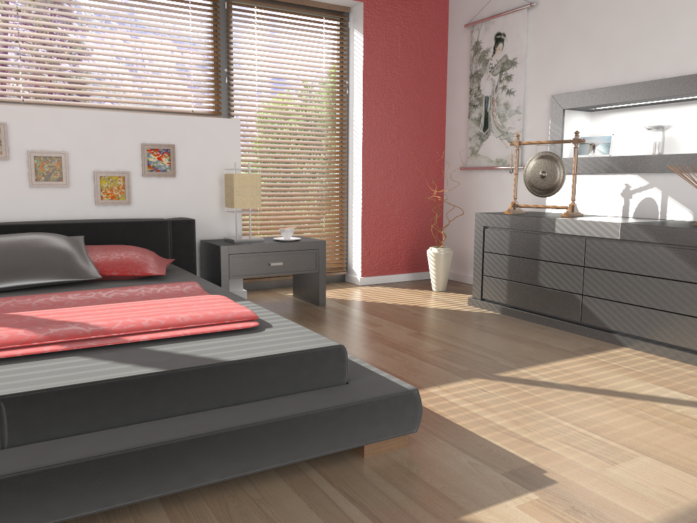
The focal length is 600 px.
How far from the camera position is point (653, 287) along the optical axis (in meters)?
2.85

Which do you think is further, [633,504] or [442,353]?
[442,353]

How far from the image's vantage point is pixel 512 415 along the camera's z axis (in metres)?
2.10

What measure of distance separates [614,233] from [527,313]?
730 millimetres

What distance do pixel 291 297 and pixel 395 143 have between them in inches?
58.3

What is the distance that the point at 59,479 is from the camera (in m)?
1.32

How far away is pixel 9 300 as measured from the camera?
228 cm

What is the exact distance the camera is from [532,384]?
242 cm

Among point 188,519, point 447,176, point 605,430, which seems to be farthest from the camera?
point 447,176

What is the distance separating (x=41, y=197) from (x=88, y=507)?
8.31ft

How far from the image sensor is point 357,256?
4710mm

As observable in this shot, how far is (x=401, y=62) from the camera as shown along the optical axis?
4.64 meters

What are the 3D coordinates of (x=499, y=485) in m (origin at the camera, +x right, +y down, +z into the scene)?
(0.41, 0.60, 1.62)

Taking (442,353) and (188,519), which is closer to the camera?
(188,519)

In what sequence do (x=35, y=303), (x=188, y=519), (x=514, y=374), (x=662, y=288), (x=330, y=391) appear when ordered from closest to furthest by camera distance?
(x=188, y=519) < (x=330, y=391) < (x=35, y=303) < (x=514, y=374) < (x=662, y=288)

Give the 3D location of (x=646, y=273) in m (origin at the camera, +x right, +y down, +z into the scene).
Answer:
(1.42, 0.06, 2.88)

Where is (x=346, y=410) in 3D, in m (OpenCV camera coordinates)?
(0.00, 0.42, 1.69)

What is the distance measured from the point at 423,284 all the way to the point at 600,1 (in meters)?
2.28

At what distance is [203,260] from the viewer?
3837 mm

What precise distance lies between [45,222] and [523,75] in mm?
3173

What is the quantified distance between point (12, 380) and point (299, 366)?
741 mm

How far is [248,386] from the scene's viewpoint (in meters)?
1.69

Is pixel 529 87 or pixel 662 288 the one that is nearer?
pixel 662 288
